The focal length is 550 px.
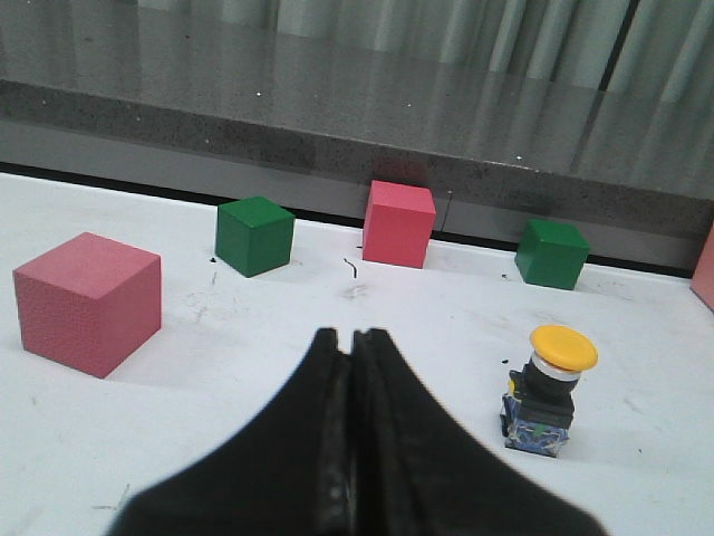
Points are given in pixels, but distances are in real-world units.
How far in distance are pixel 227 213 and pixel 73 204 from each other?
0.572 ft

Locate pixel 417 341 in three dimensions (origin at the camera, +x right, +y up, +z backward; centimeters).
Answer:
(4.7, -7.6, -42.5)

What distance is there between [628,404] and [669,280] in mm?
248

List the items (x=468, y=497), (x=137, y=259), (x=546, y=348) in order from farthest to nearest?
1. (x=137, y=259)
2. (x=546, y=348)
3. (x=468, y=497)

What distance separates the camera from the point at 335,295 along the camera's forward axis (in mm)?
462

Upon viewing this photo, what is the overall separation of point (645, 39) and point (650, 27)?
0.02 metres

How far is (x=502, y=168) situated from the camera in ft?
1.80

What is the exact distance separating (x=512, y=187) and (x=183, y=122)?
0.33 m

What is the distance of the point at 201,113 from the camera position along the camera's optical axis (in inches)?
21.04

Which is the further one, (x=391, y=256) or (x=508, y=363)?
(x=391, y=256)

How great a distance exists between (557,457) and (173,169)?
43.8cm

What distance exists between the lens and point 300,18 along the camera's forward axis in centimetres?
108.0

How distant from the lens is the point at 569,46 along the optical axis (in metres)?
1.13

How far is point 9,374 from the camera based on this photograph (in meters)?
0.33

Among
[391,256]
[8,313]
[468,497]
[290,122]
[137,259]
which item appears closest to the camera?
[468,497]

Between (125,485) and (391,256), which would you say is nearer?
(125,485)

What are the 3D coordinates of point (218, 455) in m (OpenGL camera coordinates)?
(-0.017, -0.026, -0.069)

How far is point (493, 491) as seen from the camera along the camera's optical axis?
0.06m

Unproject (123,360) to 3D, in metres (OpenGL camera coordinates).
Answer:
(-0.149, -0.074, -0.351)

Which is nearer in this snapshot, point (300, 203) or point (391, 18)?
point (300, 203)

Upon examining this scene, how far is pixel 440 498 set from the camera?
61 mm

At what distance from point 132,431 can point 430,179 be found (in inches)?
14.27

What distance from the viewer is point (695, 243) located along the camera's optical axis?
0.59m
